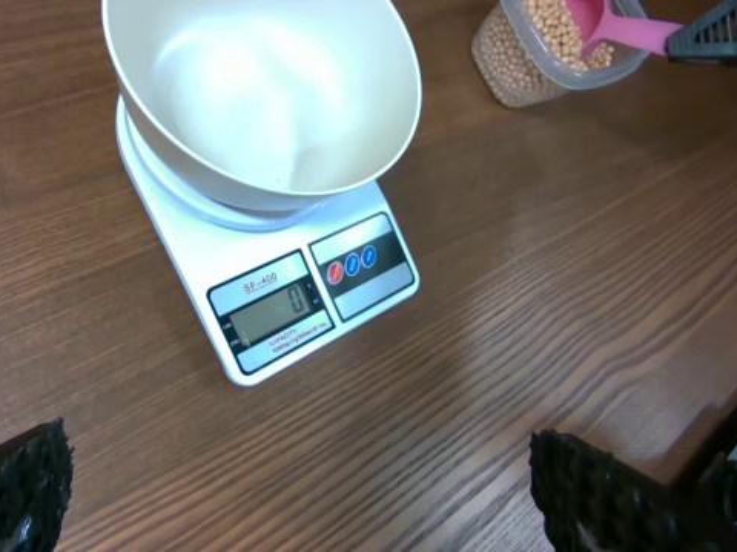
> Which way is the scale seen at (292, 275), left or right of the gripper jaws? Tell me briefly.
Left.
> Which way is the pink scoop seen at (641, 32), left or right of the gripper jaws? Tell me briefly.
Right.
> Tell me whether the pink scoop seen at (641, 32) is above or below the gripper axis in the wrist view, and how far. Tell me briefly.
Estimate: 3 inches up.
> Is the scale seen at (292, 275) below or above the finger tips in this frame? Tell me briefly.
The scale seen at (292, 275) appears above the finger tips in the frame.
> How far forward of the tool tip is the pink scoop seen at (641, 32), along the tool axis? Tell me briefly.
13 inches from the fingertips.
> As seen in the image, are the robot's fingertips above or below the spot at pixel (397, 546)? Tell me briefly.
In the image, the robot's fingertips are above the spot at pixel (397, 546).
